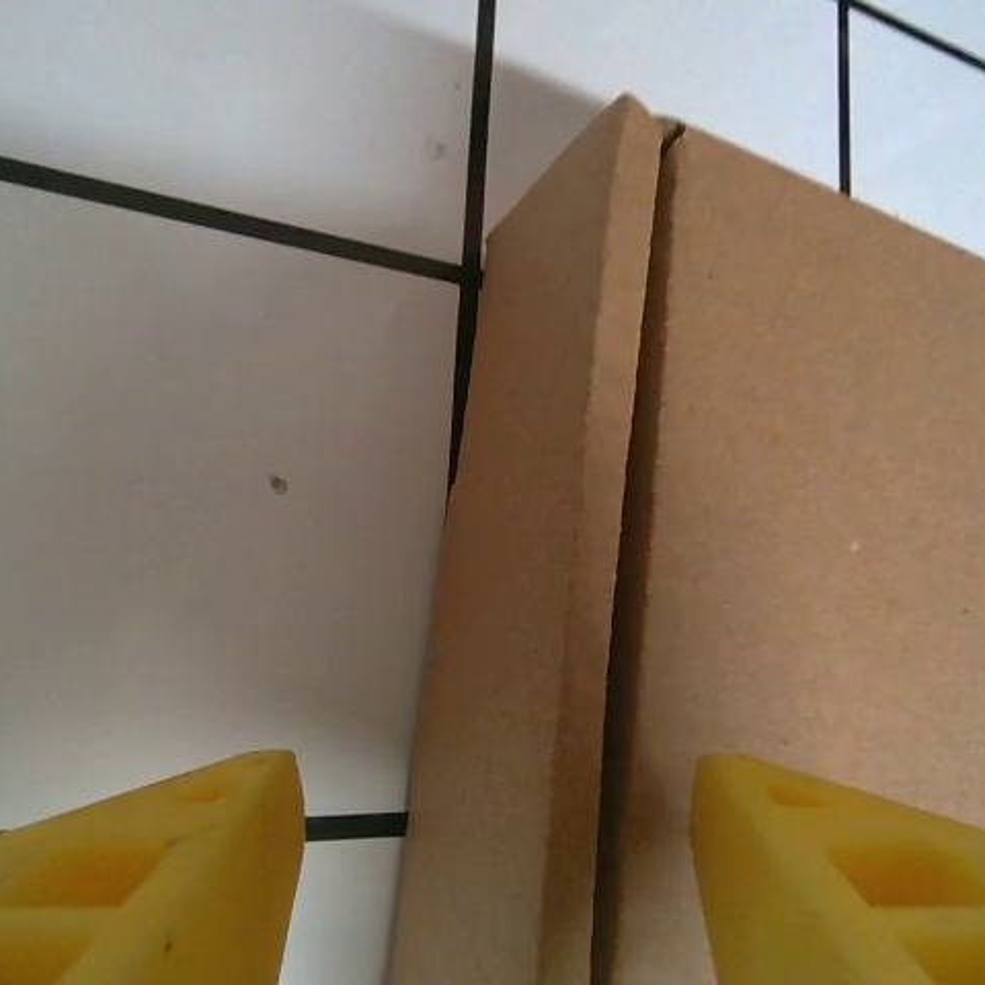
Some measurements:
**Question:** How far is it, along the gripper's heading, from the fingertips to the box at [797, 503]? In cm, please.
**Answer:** around 3 cm

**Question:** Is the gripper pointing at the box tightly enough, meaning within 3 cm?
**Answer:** no

